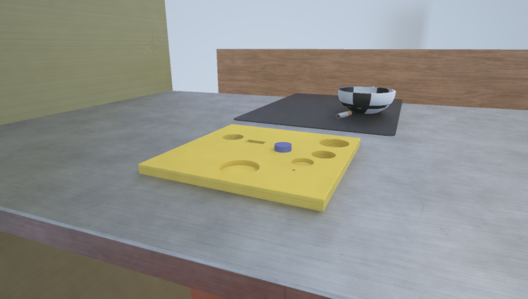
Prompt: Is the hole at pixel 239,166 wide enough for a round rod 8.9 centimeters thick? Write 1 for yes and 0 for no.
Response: 0

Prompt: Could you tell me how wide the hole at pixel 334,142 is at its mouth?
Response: 4.2 centimeters

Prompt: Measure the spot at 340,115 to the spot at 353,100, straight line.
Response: 5.9 centimeters

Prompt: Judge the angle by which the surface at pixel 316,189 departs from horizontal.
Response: 0 deg

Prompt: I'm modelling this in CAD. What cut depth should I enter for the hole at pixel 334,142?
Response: 1.0 centimeters

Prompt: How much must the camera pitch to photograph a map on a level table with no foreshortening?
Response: 72 deg

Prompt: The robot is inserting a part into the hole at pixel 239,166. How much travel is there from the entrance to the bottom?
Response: 0.7 centimeters

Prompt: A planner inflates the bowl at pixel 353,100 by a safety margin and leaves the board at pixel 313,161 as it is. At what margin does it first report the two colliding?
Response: 20.9 centimeters

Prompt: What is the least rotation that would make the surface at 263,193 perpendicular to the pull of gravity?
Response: 90 deg

